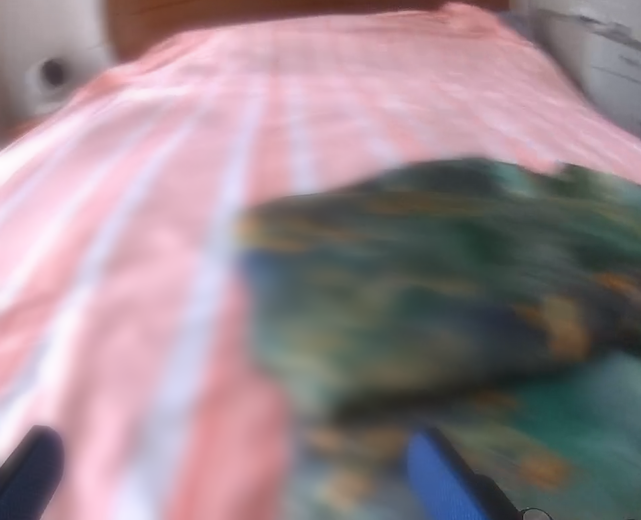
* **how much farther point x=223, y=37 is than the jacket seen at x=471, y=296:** 114.1 centimeters
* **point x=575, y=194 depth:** 40.5 centimeters
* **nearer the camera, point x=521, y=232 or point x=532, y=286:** point x=532, y=286
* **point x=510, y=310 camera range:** 21.4 centimeters
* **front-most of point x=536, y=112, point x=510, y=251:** point x=510, y=251
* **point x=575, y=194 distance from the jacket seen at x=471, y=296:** 29.8 centimeters
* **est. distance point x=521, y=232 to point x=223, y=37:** 143.9 centimeters
